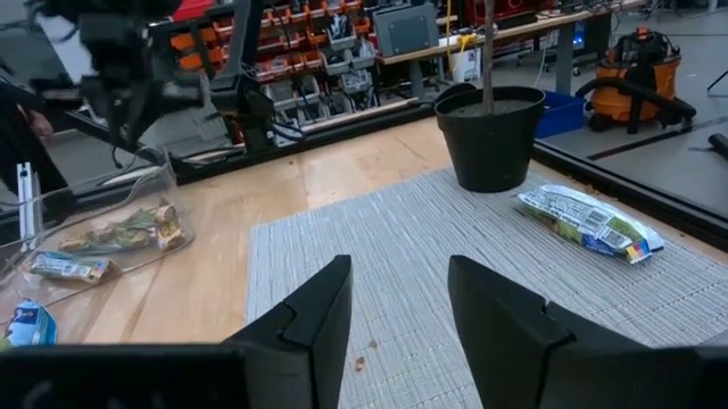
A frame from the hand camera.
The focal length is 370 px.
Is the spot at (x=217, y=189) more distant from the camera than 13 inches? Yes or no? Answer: yes
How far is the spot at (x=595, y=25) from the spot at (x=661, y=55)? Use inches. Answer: About 39 inches apart.
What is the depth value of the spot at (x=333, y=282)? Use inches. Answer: That's 3 inches.
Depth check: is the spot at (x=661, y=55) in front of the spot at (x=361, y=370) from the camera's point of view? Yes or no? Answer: no
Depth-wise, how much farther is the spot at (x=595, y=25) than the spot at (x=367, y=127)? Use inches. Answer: The gap is 84 inches.
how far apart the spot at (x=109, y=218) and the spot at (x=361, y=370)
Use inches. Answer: Close to 15 inches.
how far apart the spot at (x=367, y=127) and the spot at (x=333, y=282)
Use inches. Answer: Straight line: 26 inches.
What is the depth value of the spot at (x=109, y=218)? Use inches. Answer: Close to 18 inches.
